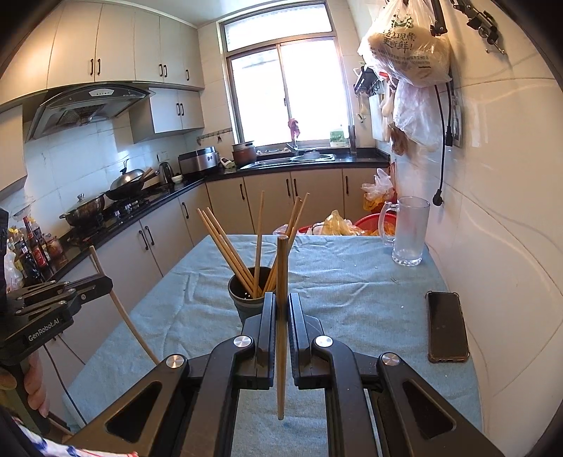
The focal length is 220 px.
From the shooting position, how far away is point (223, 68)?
63.14 inches

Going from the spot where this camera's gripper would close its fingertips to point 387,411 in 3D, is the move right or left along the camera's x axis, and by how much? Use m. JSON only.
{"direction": "right", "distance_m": 0.033}

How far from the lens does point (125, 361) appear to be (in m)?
0.29

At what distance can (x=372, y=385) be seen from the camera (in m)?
0.06

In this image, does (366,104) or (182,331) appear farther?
(366,104)

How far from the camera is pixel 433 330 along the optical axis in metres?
0.28

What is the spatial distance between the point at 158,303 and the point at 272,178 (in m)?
1.28

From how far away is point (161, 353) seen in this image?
1.049ft

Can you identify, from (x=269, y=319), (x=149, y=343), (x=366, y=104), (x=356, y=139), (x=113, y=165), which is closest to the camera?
(x=269, y=319)

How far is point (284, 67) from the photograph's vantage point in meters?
1.57

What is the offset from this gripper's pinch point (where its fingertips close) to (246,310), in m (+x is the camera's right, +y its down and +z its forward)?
(-0.048, 0.064, 0.179)

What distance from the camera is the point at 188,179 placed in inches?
67.08

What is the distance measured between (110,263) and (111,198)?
577 mm

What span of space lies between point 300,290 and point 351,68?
2.00 metres

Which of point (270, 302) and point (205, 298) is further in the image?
point (205, 298)

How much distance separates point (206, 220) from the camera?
332 mm

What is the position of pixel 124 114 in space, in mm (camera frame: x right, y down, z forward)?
(-1309, -1097, 1242)

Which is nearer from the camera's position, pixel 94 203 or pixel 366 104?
pixel 94 203

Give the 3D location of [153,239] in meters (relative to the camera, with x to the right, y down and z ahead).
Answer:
(-0.764, -0.020, 1.172)

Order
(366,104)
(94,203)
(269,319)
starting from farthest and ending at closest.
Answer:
(366,104) > (94,203) > (269,319)

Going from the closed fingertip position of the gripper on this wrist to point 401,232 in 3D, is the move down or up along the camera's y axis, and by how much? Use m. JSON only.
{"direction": "up", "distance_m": 0.062}

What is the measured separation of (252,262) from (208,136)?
1989 mm

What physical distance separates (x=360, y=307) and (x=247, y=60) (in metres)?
2.40

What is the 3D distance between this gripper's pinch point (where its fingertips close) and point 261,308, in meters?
0.19

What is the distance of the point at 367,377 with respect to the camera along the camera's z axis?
0.06m

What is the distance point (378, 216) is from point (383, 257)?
0.52m

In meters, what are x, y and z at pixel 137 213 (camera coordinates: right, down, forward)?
(-0.808, -0.169, 1.052)
